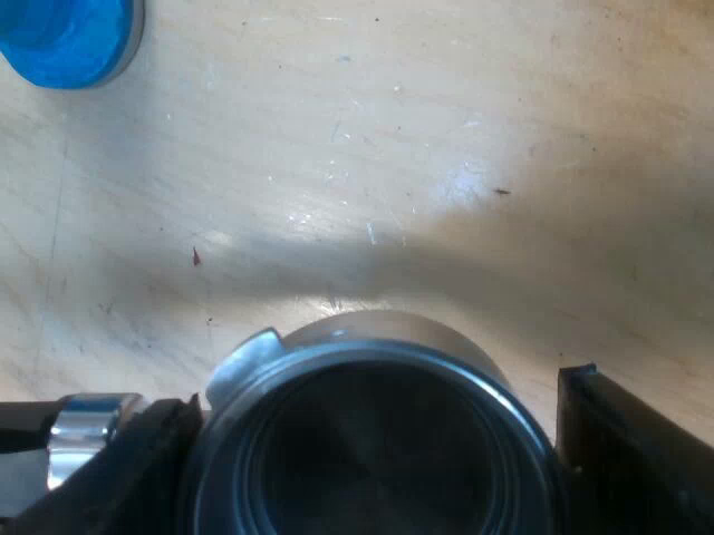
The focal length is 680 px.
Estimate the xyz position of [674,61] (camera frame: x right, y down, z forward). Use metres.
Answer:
(0.082, -0.058, 0.184)

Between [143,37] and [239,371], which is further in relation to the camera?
[143,37]

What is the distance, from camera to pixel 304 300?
0.23 meters

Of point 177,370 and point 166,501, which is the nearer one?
point 166,501

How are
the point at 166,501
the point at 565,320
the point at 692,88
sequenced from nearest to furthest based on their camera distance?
the point at 166,501 < the point at 692,88 < the point at 565,320

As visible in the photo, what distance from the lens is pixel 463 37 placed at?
0.20m

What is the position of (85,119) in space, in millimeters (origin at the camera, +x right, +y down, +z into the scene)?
(-95, -54, 233)

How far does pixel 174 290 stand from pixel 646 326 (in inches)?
6.03

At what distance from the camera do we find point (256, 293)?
9.04 inches

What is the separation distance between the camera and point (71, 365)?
0.26 meters

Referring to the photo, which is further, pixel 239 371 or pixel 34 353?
pixel 34 353

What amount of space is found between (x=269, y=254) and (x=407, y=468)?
115 mm

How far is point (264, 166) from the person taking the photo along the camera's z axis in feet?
0.72

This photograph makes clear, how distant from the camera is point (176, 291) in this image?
23.7 centimetres

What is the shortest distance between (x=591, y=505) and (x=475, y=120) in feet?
0.41

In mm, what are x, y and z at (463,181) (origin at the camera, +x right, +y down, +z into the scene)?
(29, -30, 204)

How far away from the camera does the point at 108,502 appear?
0.07m

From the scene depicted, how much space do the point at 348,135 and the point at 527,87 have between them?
0.179 feet

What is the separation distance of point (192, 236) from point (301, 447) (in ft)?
0.41

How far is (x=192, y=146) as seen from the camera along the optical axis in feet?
0.74

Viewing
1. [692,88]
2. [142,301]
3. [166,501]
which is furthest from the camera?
[142,301]

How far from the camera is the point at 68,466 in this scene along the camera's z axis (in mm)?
130
